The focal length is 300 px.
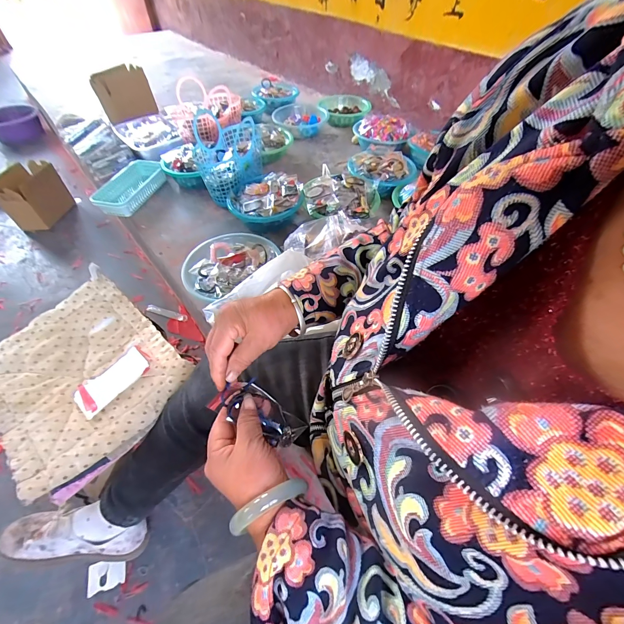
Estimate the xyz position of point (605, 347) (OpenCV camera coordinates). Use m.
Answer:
(0.123, 0.015, 0.127)

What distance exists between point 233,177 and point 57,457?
821mm

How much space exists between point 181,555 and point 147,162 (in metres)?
1.22

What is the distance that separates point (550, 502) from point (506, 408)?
0.106ft

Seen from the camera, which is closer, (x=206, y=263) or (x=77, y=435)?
(x=77, y=435)

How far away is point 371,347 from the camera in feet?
0.73

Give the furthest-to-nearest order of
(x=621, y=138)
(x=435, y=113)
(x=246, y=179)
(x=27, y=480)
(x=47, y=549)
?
(x=435, y=113)
(x=246, y=179)
(x=47, y=549)
(x=27, y=480)
(x=621, y=138)

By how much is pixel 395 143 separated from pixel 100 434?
1242 millimetres

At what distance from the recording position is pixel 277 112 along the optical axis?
1.35 metres

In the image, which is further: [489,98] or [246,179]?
[246,179]

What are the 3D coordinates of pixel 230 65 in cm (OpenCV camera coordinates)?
(-56.4, -170.2, 209.8)

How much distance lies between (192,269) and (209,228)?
24.3cm

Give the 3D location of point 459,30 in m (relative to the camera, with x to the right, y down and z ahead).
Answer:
(0.499, -0.953, 1.027)

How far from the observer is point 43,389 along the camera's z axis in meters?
0.54

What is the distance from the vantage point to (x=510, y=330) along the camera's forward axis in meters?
0.16

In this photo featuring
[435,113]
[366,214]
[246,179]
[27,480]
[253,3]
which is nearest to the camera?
[27,480]

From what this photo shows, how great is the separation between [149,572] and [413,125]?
1703mm

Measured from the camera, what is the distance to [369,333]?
240 millimetres

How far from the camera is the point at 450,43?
41.98 inches

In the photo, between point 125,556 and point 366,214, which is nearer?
point 125,556

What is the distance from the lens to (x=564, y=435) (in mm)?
114

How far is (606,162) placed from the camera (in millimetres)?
119

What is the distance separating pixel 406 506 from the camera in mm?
181
